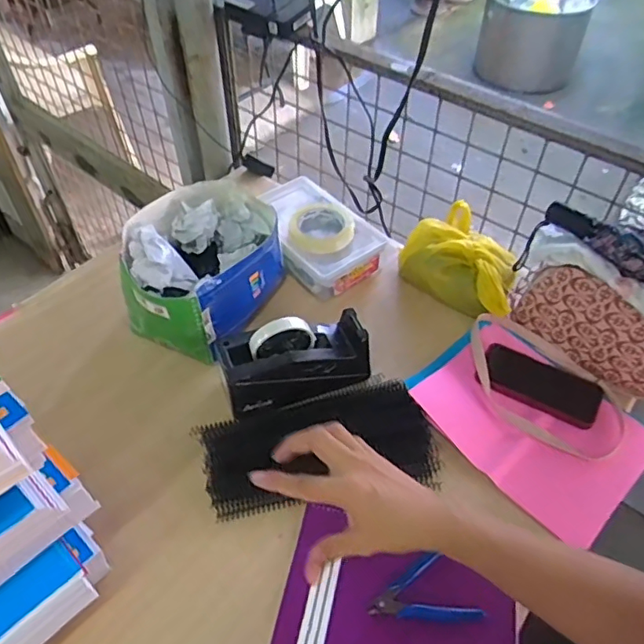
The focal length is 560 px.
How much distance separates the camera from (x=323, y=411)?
2.432 feet

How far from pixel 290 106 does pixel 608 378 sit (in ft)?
2.387

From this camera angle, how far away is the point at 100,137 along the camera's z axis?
157.7cm

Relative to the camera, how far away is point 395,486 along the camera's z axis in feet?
1.476

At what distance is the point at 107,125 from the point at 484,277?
114.4 centimetres

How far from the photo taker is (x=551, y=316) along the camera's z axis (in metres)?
0.835

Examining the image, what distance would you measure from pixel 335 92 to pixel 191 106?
1.023 feet

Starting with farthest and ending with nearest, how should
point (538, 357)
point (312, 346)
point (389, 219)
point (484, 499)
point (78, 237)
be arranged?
point (78, 237), point (389, 219), point (538, 357), point (312, 346), point (484, 499)

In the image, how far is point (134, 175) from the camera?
155.2cm

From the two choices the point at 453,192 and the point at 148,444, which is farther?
the point at 453,192

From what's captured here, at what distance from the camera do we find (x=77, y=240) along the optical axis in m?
2.321

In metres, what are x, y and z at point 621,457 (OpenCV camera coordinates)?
(0.409, 0.185, 0.760)

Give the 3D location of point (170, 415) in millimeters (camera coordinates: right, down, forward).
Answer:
(-209, 129, 775)

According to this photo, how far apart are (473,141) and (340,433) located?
0.571 metres

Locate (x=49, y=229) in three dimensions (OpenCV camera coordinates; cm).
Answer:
(-111.8, -37.8, 233.9)

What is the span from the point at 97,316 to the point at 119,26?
64.6 cm

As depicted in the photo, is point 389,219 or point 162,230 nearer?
point 162,230

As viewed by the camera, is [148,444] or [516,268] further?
[516,268]

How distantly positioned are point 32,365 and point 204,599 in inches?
16.22

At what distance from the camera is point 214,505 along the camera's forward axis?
68.8cm

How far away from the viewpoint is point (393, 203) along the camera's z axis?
1.033 m

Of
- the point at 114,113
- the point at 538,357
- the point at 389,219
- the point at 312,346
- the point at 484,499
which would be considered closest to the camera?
the point at 484,499

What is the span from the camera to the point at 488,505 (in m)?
0.697
